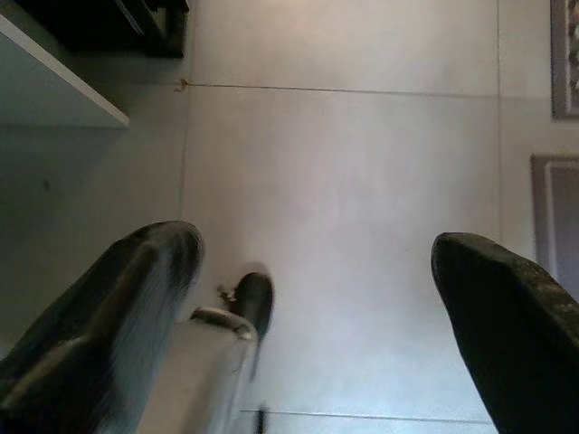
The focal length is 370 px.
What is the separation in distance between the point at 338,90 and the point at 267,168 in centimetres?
20.2

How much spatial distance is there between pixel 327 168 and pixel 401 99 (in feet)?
0.630

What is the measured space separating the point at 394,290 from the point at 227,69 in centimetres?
50.9

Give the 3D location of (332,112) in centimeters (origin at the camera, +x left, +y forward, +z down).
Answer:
(-8.1, 68.0, -18.7)

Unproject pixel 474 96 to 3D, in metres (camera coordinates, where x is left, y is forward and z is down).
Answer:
(-0.350, 0.685, -0.220)

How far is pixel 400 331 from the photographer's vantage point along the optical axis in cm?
64.0

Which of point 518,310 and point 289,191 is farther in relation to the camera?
point 289,191

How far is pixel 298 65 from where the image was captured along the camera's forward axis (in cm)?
68.7

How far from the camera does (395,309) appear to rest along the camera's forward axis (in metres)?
0.642

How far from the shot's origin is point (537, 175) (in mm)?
663

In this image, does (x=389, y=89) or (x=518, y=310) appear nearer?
(x=518, y=310)

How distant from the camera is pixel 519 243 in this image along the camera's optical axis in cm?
64.9

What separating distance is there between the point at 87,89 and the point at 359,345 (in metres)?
0.597

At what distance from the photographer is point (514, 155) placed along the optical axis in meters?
0.672

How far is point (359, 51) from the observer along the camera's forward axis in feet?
2.280

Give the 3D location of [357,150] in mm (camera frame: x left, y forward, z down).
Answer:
(-125, 665, -114)

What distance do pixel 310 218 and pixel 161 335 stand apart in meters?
0.579

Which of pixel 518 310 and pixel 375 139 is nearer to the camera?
pixel 518 310

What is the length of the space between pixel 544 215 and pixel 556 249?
0.063 metres

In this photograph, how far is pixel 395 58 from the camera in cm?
69.8

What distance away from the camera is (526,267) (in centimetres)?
7.0
